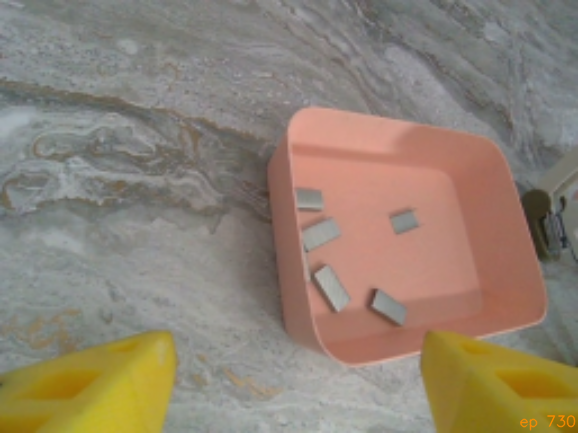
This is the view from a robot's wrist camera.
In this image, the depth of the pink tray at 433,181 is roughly twenty-eight centimetres.
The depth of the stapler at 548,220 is thirty-one centimetres.
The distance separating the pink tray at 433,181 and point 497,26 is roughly twenty-eight centimetres.
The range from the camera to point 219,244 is nineteen centimetres.
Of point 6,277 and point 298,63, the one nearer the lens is point 6,277.
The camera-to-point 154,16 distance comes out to twenty-one centimetres.
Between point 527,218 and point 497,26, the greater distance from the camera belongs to point 497,26.
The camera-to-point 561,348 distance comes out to twenty-nine centimetres.
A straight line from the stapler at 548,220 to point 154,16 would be thirty-five centimetres long.
